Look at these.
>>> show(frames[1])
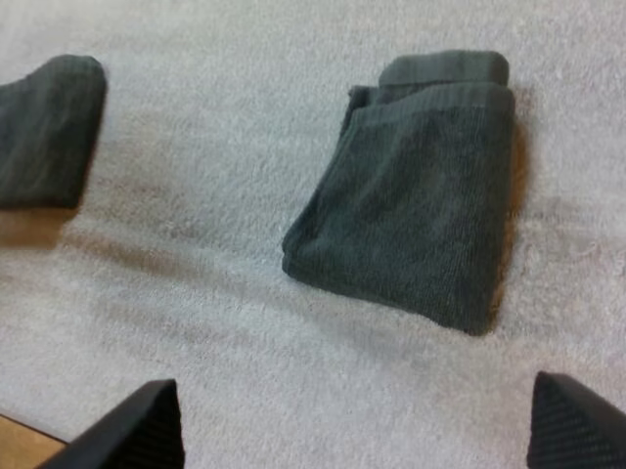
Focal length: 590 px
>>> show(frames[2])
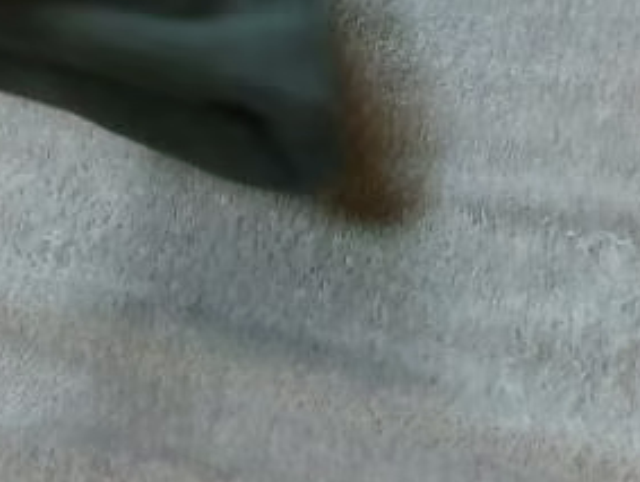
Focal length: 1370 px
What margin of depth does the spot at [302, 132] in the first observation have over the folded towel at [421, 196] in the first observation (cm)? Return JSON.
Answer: {"result_cm": 9}
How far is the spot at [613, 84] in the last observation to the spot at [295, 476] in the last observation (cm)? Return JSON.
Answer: {"result_cm": 14}
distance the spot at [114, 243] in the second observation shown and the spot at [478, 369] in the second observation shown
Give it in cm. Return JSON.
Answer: {"result_cm": 14}
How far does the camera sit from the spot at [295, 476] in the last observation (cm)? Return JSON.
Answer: {"result_cm": 39}
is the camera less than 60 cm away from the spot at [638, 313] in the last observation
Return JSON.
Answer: {"result": true}
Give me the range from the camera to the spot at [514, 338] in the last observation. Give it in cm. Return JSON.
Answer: {"result_cm": 36}
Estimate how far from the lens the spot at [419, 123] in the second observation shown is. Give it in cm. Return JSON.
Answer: {"result_cm": 40}
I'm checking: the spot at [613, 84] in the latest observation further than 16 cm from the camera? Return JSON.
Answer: {"result": true}
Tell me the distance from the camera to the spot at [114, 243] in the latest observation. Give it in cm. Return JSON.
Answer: {"result_cm": 45}
